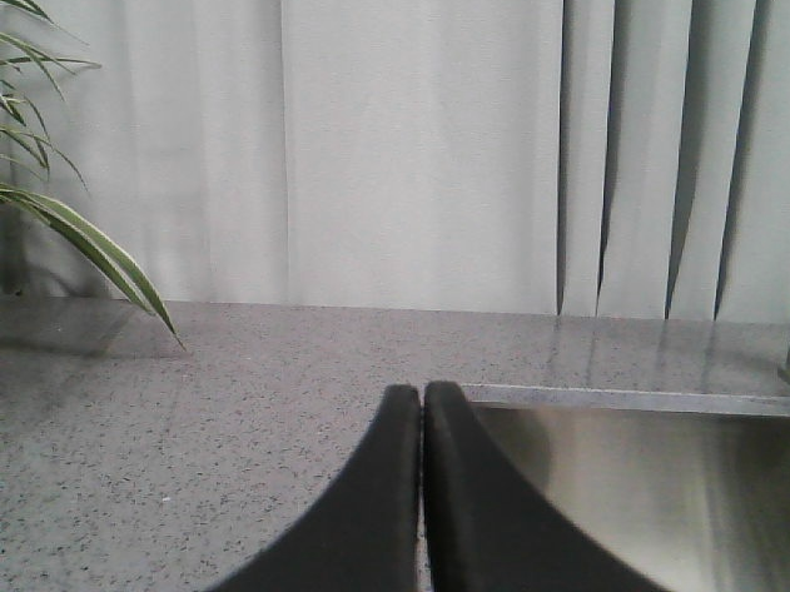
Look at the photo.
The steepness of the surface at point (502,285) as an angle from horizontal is 88°.
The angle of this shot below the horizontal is 18°.
